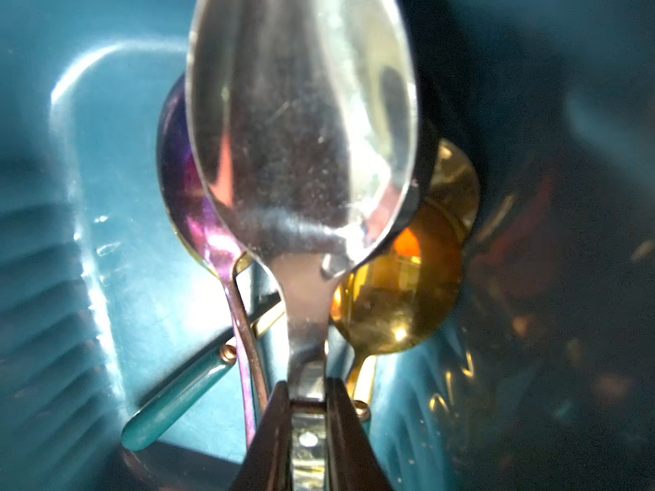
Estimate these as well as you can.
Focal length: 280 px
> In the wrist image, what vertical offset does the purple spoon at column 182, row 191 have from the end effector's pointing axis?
up by 6.2 centimetres
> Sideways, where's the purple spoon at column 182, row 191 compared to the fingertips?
left by 4.1 centimetres
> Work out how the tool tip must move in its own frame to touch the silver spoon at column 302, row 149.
left by 0.2 centimetres, then up by 7.7 centimetres, then forward by 0.6 centimetres
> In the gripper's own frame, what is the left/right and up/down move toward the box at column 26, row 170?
left by 10.5 centimetres, then up by 6.4 centimetres
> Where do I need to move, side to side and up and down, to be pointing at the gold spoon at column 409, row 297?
right by 3.2 centimetres, then up by 3.3 centimetres
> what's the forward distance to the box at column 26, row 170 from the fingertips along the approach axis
approximately 3.8 centimetres
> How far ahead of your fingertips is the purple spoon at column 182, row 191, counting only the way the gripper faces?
approximately 2.1 centimetres
